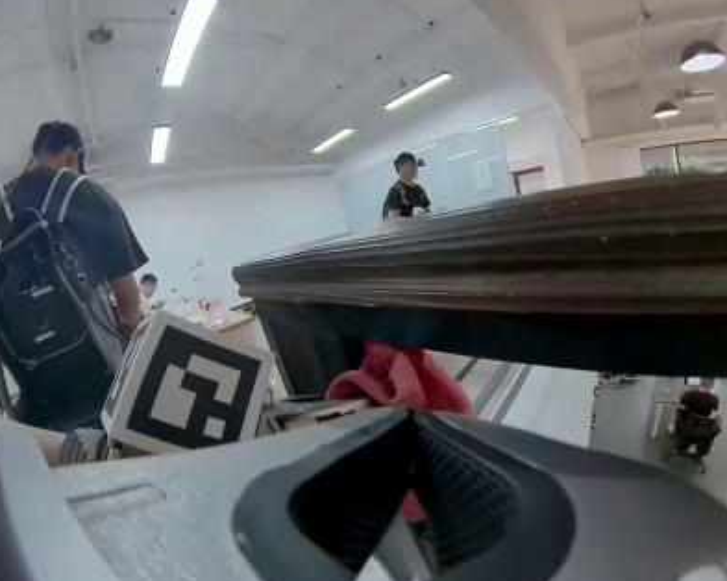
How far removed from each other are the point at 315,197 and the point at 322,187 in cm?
31.9

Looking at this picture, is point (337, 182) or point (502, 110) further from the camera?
point (337, 182)

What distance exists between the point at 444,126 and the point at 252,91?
340.2 centimetres

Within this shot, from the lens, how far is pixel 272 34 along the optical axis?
271.5 cm

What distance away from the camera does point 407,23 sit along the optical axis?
2809 mm

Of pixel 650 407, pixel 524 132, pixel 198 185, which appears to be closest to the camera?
pixel 650 407

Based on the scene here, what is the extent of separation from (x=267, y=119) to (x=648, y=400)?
8.450 m

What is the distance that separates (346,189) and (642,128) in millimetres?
7142

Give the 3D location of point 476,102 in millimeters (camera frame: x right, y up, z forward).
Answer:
(1842, 3250, 3952)

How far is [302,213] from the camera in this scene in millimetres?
6485

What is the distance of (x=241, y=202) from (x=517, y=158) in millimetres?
5481

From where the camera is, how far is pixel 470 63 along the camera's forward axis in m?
3.641

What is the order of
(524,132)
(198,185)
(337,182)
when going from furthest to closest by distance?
(337,182) > (198,185) > (524,132)

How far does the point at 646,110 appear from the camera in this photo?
11.237 feet

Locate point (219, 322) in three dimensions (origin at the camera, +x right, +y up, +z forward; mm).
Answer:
(-663, -150, 1247)

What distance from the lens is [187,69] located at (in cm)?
289.7

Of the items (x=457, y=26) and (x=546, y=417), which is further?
(x=457, y=26)

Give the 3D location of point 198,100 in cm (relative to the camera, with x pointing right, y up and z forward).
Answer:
(-272.5, 292.2, 370.4)

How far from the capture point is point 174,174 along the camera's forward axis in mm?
4533

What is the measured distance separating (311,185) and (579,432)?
682.0cm

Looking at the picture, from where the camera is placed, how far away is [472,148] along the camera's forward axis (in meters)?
4.230

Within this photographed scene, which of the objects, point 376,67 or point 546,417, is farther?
point 376,67

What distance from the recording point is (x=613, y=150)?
4.415 meters
